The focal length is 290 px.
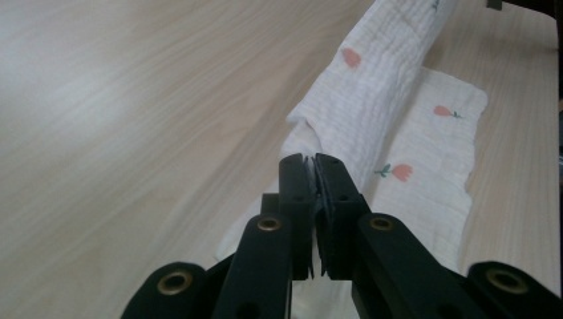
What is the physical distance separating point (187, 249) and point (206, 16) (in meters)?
0.279

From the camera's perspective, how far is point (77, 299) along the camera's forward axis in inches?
6.21

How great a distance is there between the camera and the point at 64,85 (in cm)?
25.4

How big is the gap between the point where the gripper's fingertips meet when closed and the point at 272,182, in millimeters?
100

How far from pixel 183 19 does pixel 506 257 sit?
37.6 cm

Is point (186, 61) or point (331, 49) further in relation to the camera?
point (331, 49)

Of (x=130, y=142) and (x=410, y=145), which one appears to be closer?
(x=130, y=142)

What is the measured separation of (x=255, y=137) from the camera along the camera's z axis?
0.235m

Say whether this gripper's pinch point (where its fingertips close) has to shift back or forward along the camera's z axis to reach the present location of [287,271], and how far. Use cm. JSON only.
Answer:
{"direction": "back", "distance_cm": 5.7}

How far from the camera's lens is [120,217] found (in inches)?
7.36

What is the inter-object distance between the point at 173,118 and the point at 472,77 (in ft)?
1.008

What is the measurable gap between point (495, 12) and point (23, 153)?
1.855ft

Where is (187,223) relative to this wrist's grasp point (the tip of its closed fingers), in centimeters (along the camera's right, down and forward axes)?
(-7.1, 3.5, 7.5)

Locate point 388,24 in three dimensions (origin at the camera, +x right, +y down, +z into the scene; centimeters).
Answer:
(7.9, -10.1, 21.4)

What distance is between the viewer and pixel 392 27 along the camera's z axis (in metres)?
0.215

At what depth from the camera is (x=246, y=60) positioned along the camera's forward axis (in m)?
0.295

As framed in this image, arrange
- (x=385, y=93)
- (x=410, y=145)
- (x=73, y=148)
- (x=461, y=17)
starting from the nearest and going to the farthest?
(x=385, y=93), (x=73, y=148), (x=410, y=145), (x=461, y=17)

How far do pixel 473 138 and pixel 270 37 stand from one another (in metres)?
0.228

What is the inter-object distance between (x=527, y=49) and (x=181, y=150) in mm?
419

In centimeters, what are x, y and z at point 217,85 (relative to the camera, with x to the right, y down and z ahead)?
(-6.0, -6.9, 26.9)

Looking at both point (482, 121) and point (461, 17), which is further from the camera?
point (461, 17)

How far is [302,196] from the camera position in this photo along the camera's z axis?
0.272ft

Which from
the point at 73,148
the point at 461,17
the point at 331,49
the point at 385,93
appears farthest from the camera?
the point at 461,17

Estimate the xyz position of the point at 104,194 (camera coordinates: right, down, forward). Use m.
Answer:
(-0.121, 0.024, 0.196)

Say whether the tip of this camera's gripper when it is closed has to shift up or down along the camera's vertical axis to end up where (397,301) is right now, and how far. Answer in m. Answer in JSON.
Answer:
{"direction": "down", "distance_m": 0.018}

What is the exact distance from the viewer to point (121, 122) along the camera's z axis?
0.234 m

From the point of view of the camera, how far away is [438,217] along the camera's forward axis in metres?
0.205
